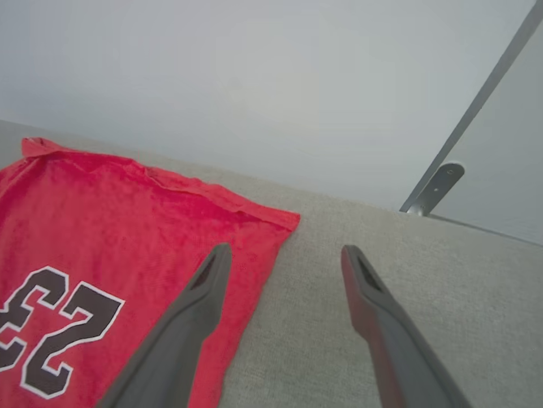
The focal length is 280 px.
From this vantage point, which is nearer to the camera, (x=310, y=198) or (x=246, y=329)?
(x=246, y=329)

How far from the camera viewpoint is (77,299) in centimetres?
23.5

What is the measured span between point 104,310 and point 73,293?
0.03 meters

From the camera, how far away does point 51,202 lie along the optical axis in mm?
292

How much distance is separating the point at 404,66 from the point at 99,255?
0.40 metres

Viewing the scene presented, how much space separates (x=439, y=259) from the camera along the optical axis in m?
0.28

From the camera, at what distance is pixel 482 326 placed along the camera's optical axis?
24.6 cm

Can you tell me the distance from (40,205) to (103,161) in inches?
3.13

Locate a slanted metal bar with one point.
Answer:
(477,103)

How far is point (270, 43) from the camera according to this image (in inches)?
13.87

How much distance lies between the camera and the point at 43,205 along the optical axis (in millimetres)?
290

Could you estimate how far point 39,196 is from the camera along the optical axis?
296 mm

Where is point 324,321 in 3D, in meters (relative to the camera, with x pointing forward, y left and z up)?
(0.235, -0.045, -0.100)

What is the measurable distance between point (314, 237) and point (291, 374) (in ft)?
0.41

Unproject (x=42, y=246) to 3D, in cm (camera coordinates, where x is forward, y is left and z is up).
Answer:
(26.0, 21.3, -3.9)

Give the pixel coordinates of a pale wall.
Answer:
(204,85)

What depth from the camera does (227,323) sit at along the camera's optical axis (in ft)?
0.75

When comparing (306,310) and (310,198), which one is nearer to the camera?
(306,310)
